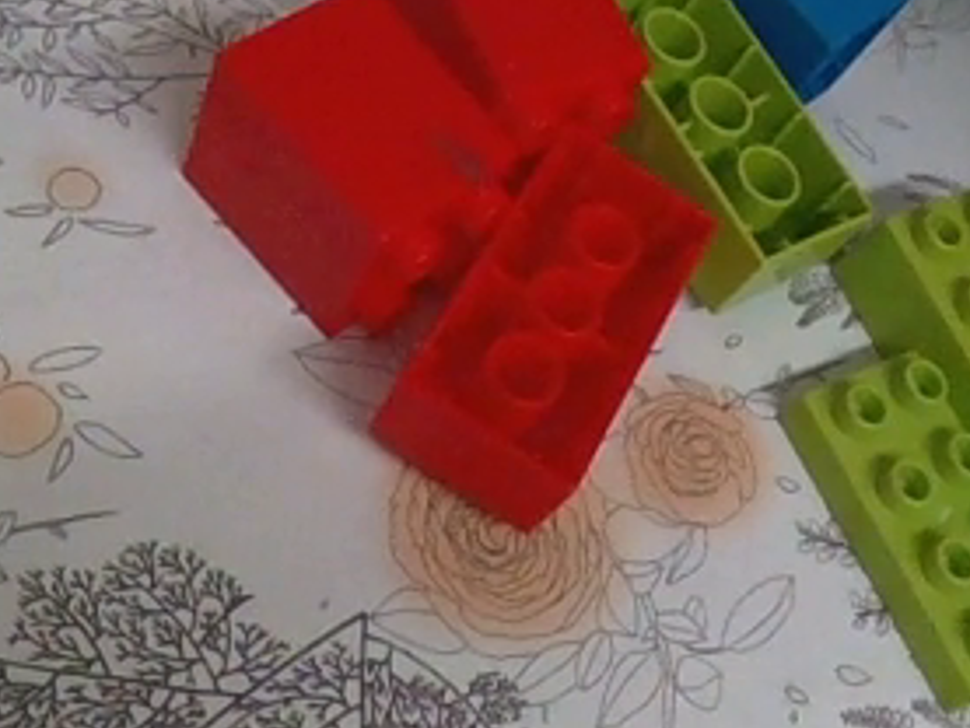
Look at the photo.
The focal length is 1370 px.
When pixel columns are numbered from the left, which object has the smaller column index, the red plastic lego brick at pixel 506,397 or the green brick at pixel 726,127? The red plastic lego brick.
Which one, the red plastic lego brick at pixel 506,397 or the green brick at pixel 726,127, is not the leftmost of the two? The green brick.
